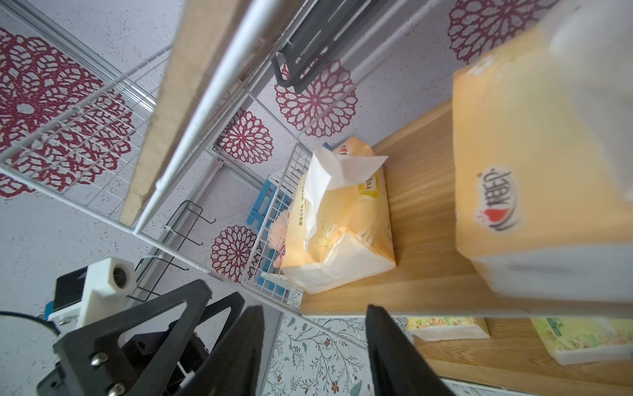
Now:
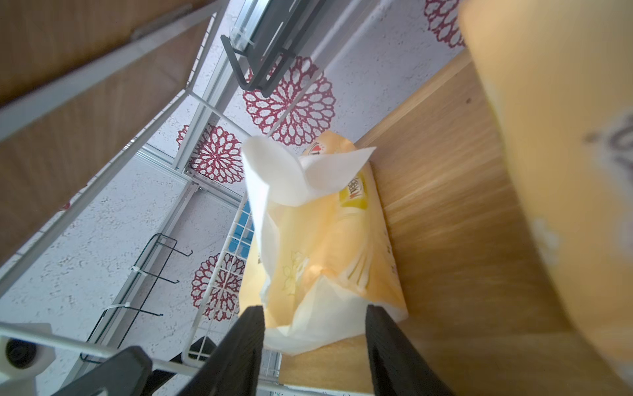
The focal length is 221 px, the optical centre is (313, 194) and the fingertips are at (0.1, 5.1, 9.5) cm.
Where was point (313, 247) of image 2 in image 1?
[339, 218]
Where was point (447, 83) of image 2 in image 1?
[449, 113]
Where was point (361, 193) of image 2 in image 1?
[374, 186]
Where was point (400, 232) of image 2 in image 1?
[397, 217]
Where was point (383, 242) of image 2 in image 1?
[386, 221]
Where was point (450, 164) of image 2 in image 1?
[439, 174]
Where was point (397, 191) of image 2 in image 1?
[400, 189]
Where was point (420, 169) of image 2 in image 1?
[418, 174]
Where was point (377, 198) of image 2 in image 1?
[385, 192]
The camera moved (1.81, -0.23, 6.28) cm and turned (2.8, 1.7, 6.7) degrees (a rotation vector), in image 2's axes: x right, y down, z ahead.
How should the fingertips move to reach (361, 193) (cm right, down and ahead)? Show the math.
In image 1: (374, 186)
Lens distortion: small
Without the rotation = (374, 186) rotated by (-2.8, -1.7, -6.7) degrees = (366, 190)
Disparity in x = 366 − 361 = 5 px, too small to triangulate
Estimated depth ≈ 14.1 cm
Right of the camera = (x − centre x) × depth ÷ focal length = (361 − 313) × 14.1 ÷ 221 = 3.1 cm
Down from the camera = (y − centre y) × depth ÷ focal length = (193 − 194) × 14.1 ÷ 221 = -0.1 cm
From the fingertips = (right, down, depth) − fingertips = (3.1, -0.1, 14.1) − (0.1, 5.1, 9.5) = (3.0, -5.2, 4.6) cm
Is that point where the fingertips would close? no
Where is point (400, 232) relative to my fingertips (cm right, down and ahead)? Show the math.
In image 1: (397, 217)
Lens distortion: small
Without the rotation = (397, 217) rotated by (-2.8, -1.7, -6.7) degrees = (393, 218)
Disparity in y = 218 − 232 = -14 px
Pixels from centre = 218 − 194 = 24 px
Depth = (focal length × move down − pixels from centre × move ahead) ÷ disparity = (221 × (-0.23) − 24 × 6.28) ÷ (-14) = (-50.83 − 150.72) ÷ (-14) = -201.55 ÷ (-14) = 14.4 cm
Right of the camera ≈ 5.6 cm
Down from the camera ≈ 2.3 cm
From the fingertips = (right, down, depth) − fingertips = (5.6, 2.3, 14.4) − (0.1, 5.1, 9.5) = (5.5, -2.8, 4.9) cm
Is that point where the fingertips would close? no
